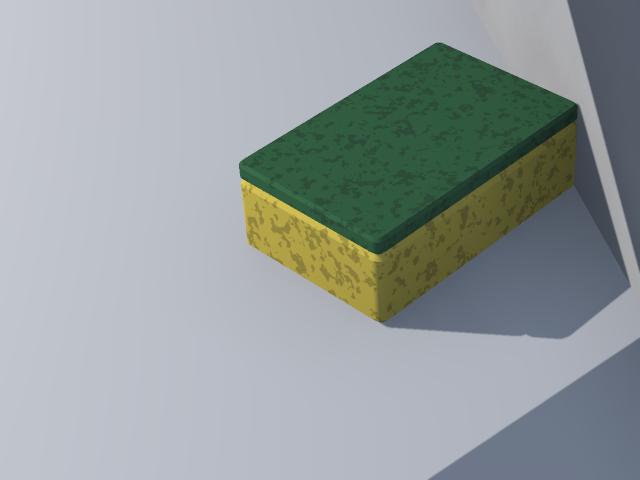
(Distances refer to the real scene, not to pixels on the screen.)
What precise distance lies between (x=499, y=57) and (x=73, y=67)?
0.518 feet

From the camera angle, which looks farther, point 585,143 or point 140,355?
point 585,143

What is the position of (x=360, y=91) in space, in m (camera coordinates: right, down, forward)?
(0.013, -0.048, 0.507)

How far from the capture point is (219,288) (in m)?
0.486

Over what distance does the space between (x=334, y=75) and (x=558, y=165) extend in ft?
0.360

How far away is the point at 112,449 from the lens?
1.425 feet

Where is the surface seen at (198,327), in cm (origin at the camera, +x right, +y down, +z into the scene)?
(-3.6, 2.6, 47.2)

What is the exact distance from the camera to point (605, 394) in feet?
1.442

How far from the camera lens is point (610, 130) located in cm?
46.9

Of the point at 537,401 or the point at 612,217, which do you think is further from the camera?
the point at 612,217

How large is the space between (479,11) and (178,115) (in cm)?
12.4

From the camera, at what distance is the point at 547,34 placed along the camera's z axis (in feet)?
1.694

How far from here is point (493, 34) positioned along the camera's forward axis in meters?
0.585

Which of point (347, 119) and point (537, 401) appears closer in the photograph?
point (537, 401)

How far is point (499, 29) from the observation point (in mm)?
576

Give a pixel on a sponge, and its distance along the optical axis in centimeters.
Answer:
(408,178), 46.9 centimeters

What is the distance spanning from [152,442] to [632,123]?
0.161m

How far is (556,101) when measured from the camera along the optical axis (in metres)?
0.496
